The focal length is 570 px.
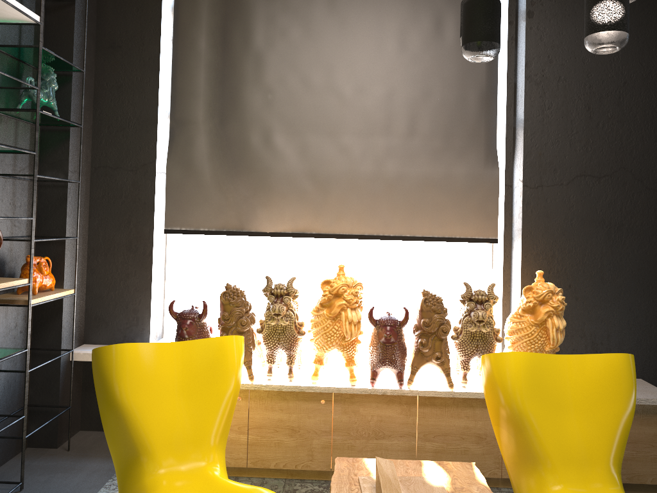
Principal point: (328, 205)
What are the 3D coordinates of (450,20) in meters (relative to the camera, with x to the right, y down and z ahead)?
(0.80, -1.21, 3.72)

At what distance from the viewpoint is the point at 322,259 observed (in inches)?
157

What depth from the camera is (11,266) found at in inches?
126

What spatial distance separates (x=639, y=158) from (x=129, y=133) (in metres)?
3.22

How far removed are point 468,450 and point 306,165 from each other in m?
1.93

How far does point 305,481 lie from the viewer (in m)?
3.07

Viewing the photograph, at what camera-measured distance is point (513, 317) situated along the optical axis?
9.96 feet

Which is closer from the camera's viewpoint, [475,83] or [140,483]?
[140,483]

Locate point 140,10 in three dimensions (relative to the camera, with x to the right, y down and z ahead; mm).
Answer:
(-1253, -1295, 3776)

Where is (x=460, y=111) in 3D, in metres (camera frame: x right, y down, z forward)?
(0.86, -0.61, 3.70)

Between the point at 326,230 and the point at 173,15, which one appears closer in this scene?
the point at 326,230

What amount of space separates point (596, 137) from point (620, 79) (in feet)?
1.26

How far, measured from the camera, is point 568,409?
2361 millimetres

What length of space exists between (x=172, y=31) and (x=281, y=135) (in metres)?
1.15

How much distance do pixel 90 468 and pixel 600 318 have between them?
3.08 metres

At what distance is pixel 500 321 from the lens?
3692mm

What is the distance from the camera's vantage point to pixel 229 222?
3.73m

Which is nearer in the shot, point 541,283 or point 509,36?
point 541,283

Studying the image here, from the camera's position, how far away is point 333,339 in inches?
118

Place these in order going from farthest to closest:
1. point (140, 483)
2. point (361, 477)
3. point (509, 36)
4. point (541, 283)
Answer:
point (509, 36)
point (541, 283)
point (361, 477)
point (140, 483)

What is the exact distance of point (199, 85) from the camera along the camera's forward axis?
375cm

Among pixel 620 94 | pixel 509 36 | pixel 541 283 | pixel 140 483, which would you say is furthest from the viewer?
pixel 509 36

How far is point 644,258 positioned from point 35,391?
376 centimetres
